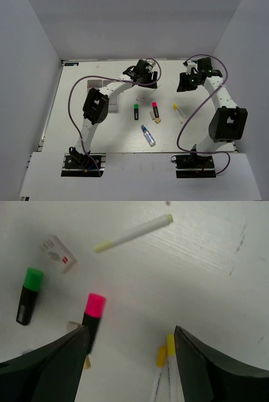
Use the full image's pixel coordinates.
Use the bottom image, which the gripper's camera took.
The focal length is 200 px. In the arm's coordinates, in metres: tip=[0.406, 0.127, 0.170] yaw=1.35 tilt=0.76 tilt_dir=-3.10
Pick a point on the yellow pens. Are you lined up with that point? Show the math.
Yellow pens: at (172, 378)
Spot straight below the gripper: (160, 303)
Error right in the picture ≈ 0.023 m
Error up in the picture ≈ -0.121 m
Picture right, in the arm's axes = (cos(yaw), sin(yaw)) = (cos(1.35), sin(1.35)) = (0.219, 0.976)
Picture up, in the arm's axes = (-sin(yaw), cos(yaw)) = (-0.976, 0.219)
Move = error right × picture right + error up × picture up = 0.023 × (0.219, 0.976) + (-0.121) × (-0.976, 0.219) = (0.123, -0.004) m
Goal = tip + move = (0.406, 0.127) + (0.123, -0.004) = (0.529, 0.123) m
Length of the move = √(0.123² + (-0.004)²) = 0.123 m
Lined up (within 0.02 m)? 0.123 ≥ 0.02, so no
